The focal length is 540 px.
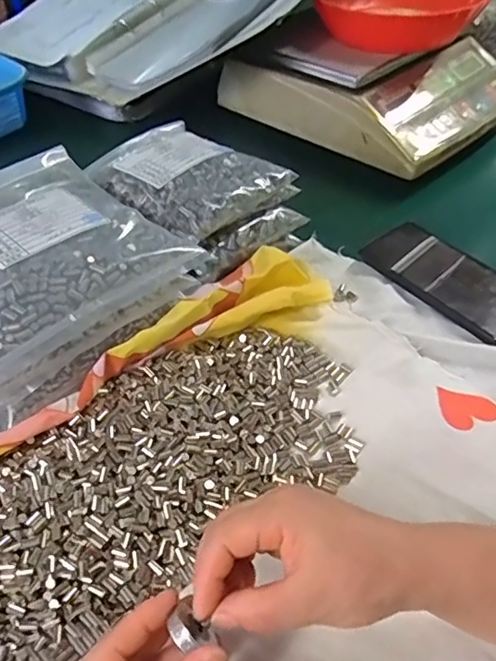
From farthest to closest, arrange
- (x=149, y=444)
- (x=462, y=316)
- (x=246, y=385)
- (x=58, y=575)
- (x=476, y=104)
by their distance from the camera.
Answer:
(x=476, y=104) → (x=462, y=316) → (x=246, y=385) → (x=149, y=444) → (x=58, y=575)

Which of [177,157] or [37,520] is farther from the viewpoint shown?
[177,157]

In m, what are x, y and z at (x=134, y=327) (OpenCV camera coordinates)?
(-0.095, -0.002, 0.444)

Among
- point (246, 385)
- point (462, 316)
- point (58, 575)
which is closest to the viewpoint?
point (58, 575)

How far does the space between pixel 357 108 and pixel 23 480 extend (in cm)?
54.1

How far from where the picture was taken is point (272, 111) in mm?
727

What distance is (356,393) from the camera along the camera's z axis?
1.437ft

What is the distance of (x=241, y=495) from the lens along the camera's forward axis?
0.37 metres

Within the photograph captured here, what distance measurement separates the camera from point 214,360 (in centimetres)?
44.9

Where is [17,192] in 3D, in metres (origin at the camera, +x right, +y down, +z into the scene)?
(-0.200, -0.119, 0.458)

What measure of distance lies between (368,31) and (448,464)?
539mm

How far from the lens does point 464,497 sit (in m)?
0.38

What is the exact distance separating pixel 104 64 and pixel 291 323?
1.772 ft

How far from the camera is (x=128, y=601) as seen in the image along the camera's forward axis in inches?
12.58

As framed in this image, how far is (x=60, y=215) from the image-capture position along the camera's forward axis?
16.85 inches

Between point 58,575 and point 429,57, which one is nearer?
point 58,575

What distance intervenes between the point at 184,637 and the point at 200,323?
26.9 cm

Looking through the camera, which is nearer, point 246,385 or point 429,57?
point 246,385

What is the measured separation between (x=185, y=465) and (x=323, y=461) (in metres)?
0.10

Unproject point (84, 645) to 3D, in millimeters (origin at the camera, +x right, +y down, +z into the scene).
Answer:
(-97, 187, 303)

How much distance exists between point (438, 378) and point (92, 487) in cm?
28.7

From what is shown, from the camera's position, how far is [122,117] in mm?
806

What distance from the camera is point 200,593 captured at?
0.25m
